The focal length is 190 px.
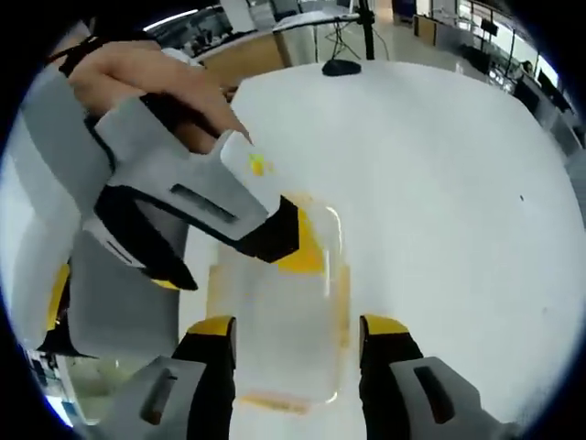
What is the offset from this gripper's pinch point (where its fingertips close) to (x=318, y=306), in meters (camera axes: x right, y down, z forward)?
(0.012, 0.033, 0.070)

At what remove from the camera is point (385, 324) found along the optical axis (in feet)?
0.272

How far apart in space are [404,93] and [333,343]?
478 mm

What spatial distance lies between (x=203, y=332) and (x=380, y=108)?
1.323 ft

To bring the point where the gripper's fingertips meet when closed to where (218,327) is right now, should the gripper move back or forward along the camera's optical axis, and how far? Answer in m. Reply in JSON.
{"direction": "back", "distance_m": 0.046}

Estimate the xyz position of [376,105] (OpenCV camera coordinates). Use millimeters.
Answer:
(155, -231, 298)

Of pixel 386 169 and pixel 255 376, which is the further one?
pixel 386 169

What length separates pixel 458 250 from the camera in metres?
0.177

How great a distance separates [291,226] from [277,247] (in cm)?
1.1

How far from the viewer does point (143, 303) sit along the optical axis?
200 mm

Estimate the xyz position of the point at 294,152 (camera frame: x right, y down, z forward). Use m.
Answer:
(-0.003, -0.115, 0.289)

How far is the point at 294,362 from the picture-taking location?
17.8 cm

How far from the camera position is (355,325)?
0.180 meters

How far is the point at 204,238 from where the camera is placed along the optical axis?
0.876ft

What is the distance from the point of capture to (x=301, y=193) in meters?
0.256

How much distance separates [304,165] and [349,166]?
0.213 feet

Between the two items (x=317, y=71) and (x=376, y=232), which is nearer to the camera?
(x=376, y=232)

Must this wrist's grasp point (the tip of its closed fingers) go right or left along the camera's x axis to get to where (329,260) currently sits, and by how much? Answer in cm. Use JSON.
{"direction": "right", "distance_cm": 2.6}

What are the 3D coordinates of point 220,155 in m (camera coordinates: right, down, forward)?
(-0.020, -0.018, 0.045)

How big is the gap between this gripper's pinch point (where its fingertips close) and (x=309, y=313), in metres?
0.081

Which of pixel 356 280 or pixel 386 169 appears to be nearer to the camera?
pixel 356 280

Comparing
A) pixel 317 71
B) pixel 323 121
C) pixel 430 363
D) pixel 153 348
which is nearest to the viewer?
pixel 430 363

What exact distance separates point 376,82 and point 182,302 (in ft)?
1.899

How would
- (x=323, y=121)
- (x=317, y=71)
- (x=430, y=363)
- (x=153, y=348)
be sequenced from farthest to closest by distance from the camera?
1. (x=317, y=71)
2. (x=323, y=121)
3. (x=153, y=348)
4. (x=430, y=363)

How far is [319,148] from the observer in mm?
281

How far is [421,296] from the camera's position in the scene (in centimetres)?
17.3

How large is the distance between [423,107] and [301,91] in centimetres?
27.0
